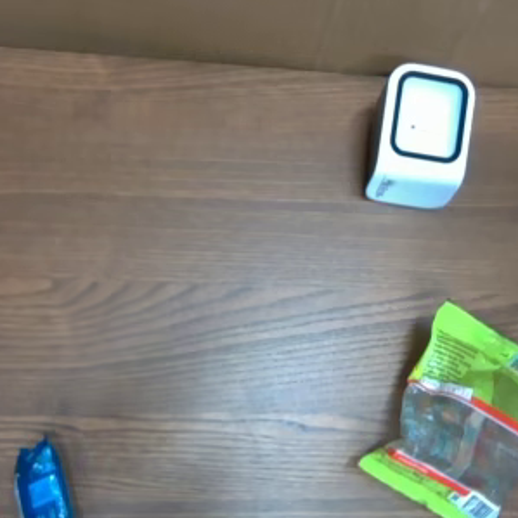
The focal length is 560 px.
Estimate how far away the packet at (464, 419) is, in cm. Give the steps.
Actual size ≈ 17.3 cm
Edges: (422, 502), (506, 339)
Size in pixels = √((506 - 422)² + (502 - 339)²) = 183 px
Distance = focal length · actual size / size in pixels = 560 · 17.3 / 183 = 52.9 cm
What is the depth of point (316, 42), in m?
0.604
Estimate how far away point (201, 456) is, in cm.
49.5
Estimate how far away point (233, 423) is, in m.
0.508
